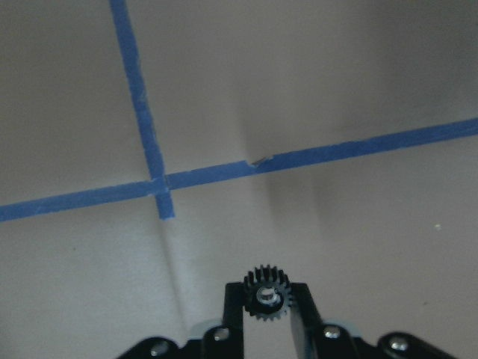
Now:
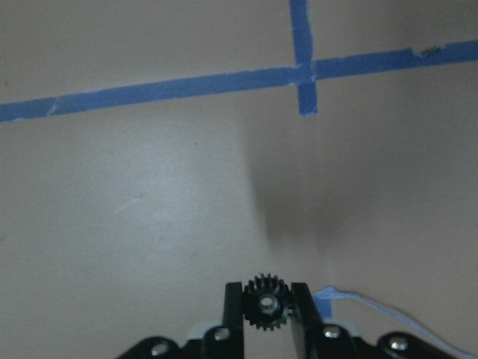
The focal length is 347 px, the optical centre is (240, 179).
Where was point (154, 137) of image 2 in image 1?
[38, 245]
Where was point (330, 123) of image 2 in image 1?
[187, 224]
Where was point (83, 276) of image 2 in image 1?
out of view
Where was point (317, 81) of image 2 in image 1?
[170, 191]
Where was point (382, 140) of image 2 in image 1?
[231, 234]
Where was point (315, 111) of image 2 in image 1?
[173, 215]
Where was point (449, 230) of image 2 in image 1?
hidden
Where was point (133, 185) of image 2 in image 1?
[24, 285]
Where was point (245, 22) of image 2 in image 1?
[103, 147]
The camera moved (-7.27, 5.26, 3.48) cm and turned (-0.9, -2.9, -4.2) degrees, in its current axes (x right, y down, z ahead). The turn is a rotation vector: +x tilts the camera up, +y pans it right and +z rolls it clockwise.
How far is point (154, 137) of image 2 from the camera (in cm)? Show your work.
Same point in image 1: (38, 245)
Lens distortion: small
Corrected for the turn = (38, 245) rotated by (0.9, 2.9, 4.2) degrees = (57, 224)
Disparity in x = 57 - 154 = -97 px
Pixels from centre = 57 - 240 = -183 px
Depth = (focal length * move right - pixels from centre * move ahead) / disparity = (347 * (-7.27) - (-183) * 3.48) / (-97) = (-2522.69 - (-636.84)) / (-97) = -1885.85 / (-97) = 19.4 cm
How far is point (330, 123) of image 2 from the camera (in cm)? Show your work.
Same point in image 1: (187, 224)
Lens distortion: small
Corrected for the turn = (187, 224) rotated by (0.9, 2.9, 4.2) degrees = (202, 215)
Disparity in x = 202 - 330 = -128 px
Pixels from centre = 202 - 240 = -38 px
Depth = (focal length * move right - pixels from centre * move ahead) / disparity = (347 * (-7.27) - (-38) * 3.48) / (-128) = (-2522.69 - (-132.24)) / (-128) = -2390.45 / (-128) = 18.7 cm
